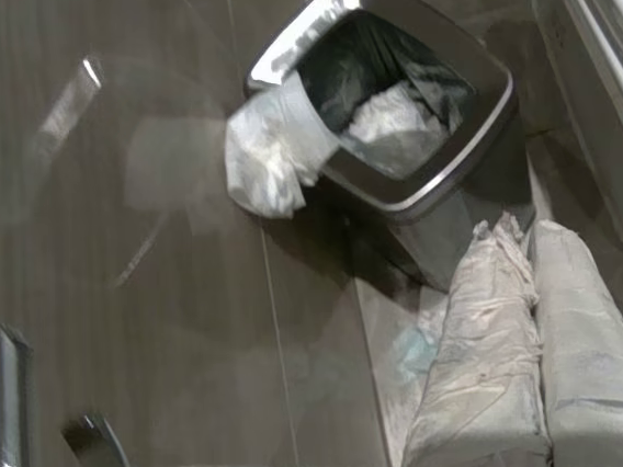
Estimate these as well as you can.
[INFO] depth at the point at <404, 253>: 78 centimeters
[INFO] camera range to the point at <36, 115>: 42 centimeters
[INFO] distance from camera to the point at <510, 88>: 60 centimeters
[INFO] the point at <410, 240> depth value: 68 centimeters
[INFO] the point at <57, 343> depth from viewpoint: 37 centimeters
